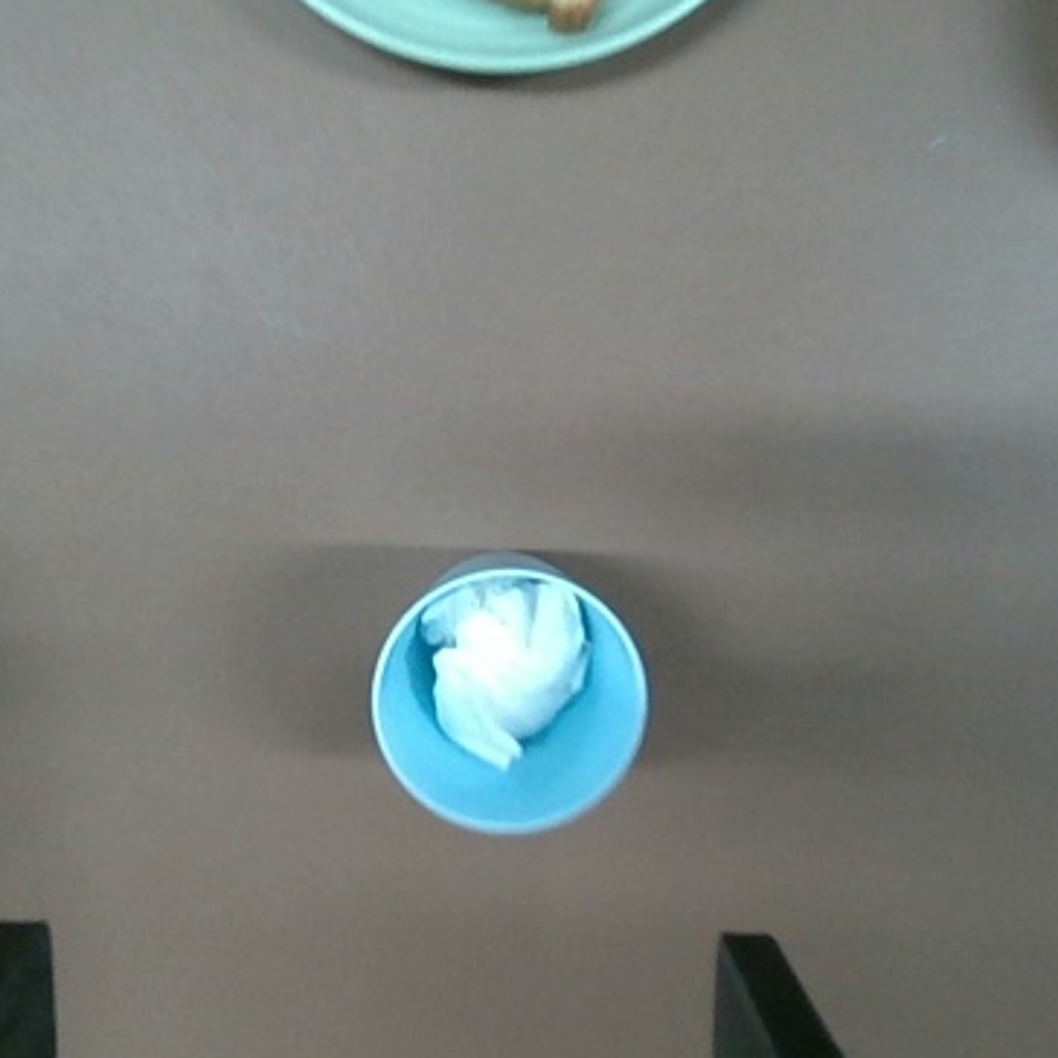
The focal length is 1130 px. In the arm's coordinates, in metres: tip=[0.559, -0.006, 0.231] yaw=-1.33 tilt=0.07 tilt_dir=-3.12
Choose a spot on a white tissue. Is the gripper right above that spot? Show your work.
White tissue: pixel (510, 635)
Going straight down, the gripper lands at: (433, 668)
Gap right in the image ≈ 0.024 m
Gap up in the image ≈ 0.011 m
Image right, in the arm's axes = (cos(yaw), sin(yaw)) = (cos(-1.33), sin(-1.33)) = (0.238, -0.971)
Image up, in the arm's axes = (-sin(yaw), cos(yaw)) = (0.971, 0.238)
Move = gap right × image right + gap up × image up = 0.024 × (0.238, -0.971) + 0.011 × (0.971, 0.238) = (0.016, -0.021) m
Goal = tip + move = (0.559, -0.006) + (0.016, -0.021) = (0.575, -0.027) m
Distance to move = √(0.016² + (-0.021)²) = 0.026 m
Lined up (within 0.02 m)? 0.026 ≥ 0.02, so no
